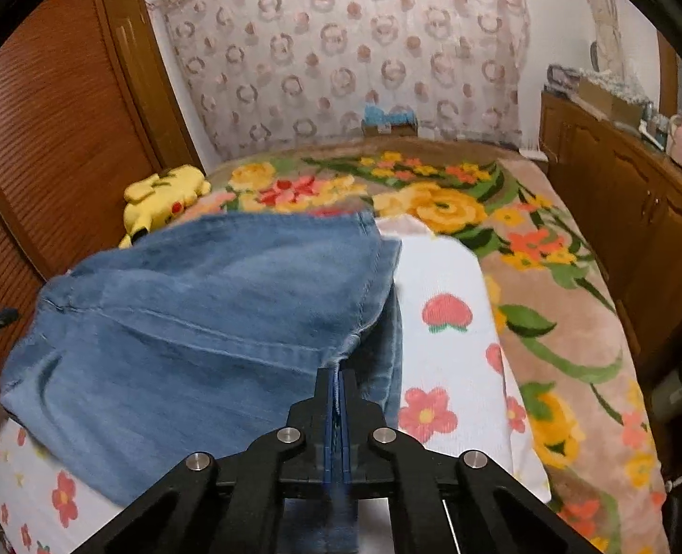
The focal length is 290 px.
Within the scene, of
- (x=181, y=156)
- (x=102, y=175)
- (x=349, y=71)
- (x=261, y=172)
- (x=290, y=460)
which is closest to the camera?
(x=290, y=460)

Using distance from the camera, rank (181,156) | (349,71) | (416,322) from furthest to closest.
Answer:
(181,156) → (349,71) → (416,322)

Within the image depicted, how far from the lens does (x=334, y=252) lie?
179mm

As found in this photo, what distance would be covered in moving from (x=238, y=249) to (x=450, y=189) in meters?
0.764

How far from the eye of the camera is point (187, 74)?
57.66 inches

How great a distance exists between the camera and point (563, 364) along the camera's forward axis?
373mm

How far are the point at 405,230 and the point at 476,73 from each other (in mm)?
1456

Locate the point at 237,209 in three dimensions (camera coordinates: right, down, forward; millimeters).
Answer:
(-348, -235, 935)

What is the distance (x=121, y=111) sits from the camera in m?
0.777

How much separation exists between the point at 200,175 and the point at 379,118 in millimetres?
1073

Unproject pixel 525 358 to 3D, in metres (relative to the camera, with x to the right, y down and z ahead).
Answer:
(0.309, 0.128, 0.401)

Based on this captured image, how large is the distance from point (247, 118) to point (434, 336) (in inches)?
80.92

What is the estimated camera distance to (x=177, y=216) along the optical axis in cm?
94.2

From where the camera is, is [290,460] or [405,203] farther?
[405,203]

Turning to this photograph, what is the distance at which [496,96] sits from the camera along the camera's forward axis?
1.321 metres

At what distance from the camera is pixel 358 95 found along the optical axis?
5.151 ft

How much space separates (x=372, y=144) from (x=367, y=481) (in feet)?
4.019

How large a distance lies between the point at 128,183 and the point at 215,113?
114.2cm

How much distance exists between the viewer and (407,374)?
6.30 inches

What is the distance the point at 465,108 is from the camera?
1.448 m

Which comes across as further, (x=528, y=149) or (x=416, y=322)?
(x=528, y=149)

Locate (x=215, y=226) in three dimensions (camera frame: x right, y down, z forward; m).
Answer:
(-0.118, -0.049, 0.255)

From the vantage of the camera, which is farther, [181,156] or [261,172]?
[181,156]
